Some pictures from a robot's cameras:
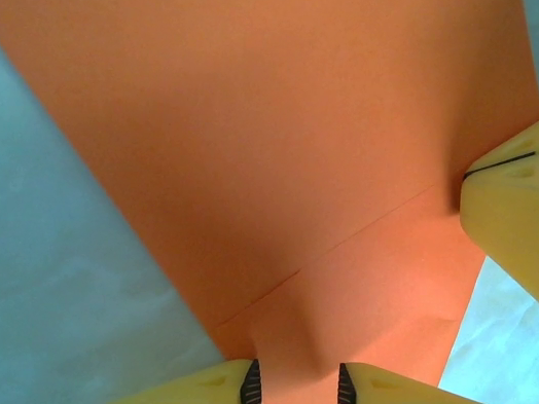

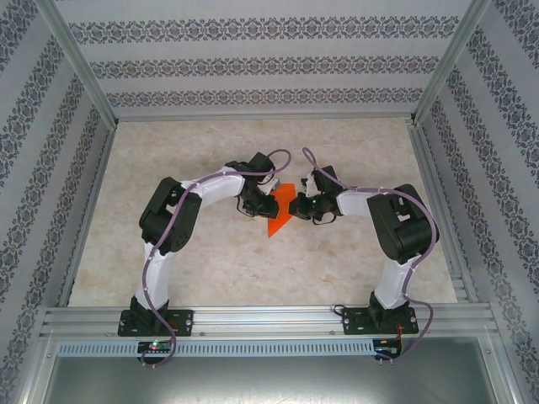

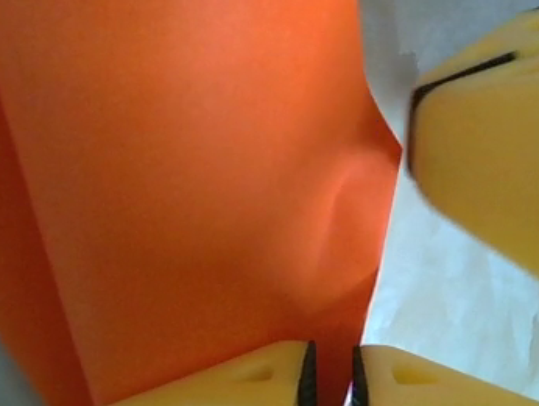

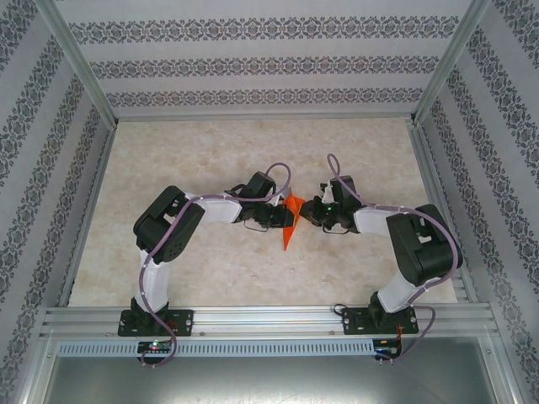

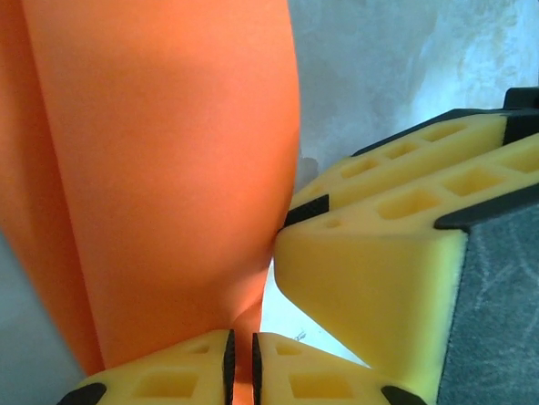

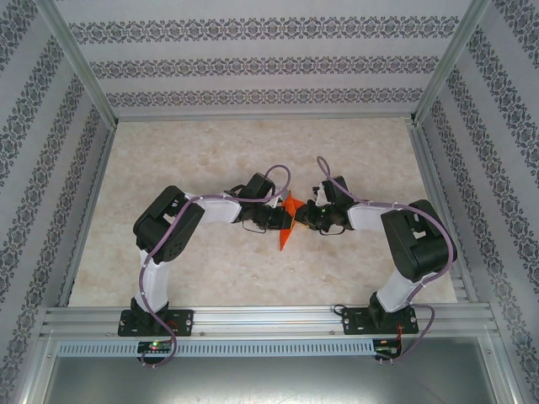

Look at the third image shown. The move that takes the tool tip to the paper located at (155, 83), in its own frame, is 0.02 meters left, 0.04 meters up and 0.01 meters forward.
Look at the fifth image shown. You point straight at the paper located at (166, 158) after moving 0.01 meters left and 0.05 meters up.
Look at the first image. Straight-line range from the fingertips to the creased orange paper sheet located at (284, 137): 0.05 meters.
